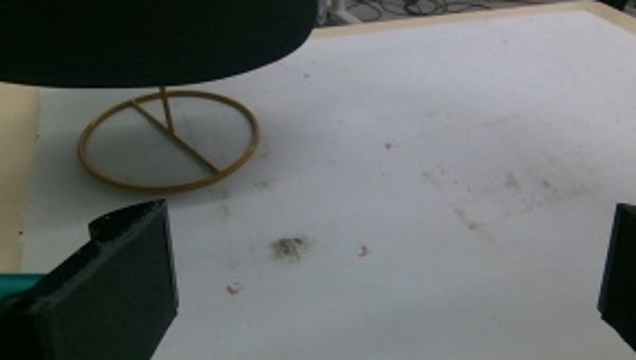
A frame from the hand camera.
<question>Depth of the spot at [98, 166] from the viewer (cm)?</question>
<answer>Estimated at 42.1 cm.</answer>
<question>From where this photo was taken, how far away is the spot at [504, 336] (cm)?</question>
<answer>Depth: 29.9 cm.</answer>
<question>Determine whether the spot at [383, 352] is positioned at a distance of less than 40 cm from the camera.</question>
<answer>yes</answer>
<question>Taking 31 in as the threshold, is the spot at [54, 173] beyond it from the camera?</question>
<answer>no</answer>
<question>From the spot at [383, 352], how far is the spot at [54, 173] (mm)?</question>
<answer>Close to 310 mm.</answer>
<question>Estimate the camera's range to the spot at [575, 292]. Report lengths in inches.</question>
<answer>It's about 12.9 in away.</answer>
